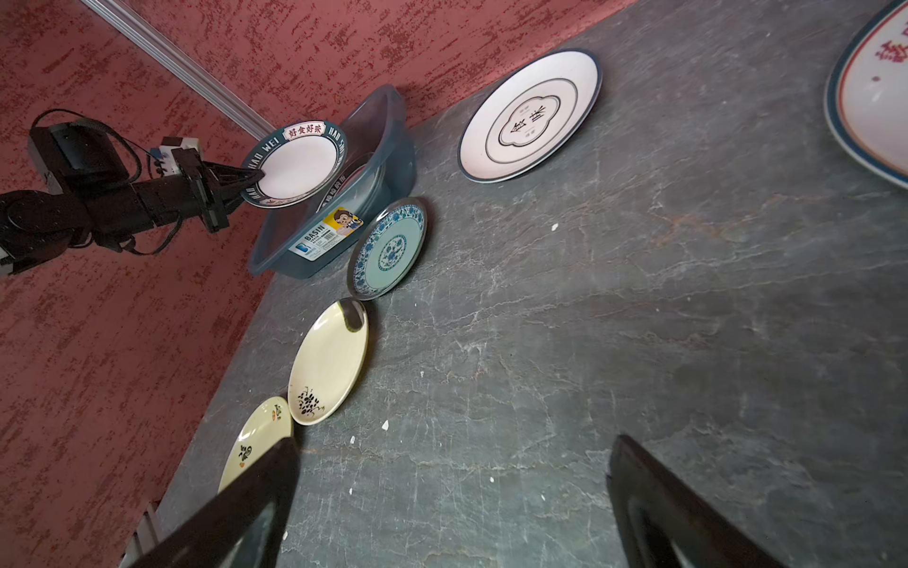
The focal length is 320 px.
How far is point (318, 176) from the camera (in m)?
0.50
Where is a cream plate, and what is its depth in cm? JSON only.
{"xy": [332, 350], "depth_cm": 42.6}
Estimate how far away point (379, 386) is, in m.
0.34
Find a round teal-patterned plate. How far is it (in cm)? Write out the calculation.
Location: (386, 251)
Opposite edges: (360, 299), (416, 198)
Span in the image = √((416 - 360)² + (299 - 198)²) = 115 px
Real span ≈ 15.1 cm
Distance = focal length × real span / span in the image = 320 × 15.1 / 115 = 42.0 cm
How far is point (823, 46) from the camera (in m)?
0.22
